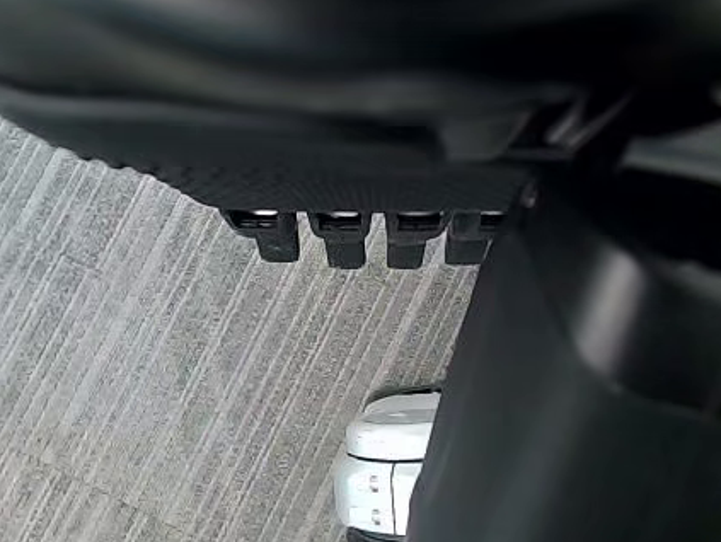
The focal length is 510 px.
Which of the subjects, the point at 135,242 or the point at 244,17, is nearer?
the point at 244,17

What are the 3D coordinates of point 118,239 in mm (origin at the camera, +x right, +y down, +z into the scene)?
(-297, -36, 644)

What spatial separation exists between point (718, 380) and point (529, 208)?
0.091ft

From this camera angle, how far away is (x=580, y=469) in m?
0.06

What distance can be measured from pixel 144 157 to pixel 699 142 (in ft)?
0.21

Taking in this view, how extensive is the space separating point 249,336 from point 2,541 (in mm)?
381

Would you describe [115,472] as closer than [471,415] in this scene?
No

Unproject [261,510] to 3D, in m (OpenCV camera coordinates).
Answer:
(-0.119, 0.288, 0.581)

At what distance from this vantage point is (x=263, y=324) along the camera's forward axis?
0.63 meters

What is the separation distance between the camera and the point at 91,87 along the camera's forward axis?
61mm

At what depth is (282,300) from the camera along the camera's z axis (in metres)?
0.63

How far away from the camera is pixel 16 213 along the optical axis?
645mm

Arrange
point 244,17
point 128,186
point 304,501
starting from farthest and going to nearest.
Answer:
point 128,186
point 304,501
point 244,17

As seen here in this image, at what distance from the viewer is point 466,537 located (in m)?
0.07

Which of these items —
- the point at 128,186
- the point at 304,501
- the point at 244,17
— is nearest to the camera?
the point at 244,17

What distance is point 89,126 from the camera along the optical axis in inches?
2.58

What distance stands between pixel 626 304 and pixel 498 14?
0.03m

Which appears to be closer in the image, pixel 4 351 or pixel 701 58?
pixel 701 58

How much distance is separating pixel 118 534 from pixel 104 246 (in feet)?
1.15

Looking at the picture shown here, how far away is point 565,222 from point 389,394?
572 millimetres

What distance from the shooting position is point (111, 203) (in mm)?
652

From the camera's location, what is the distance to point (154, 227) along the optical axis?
0.65m

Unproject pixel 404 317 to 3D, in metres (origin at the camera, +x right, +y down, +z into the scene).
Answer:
(0.056, 0.059, 0.626)
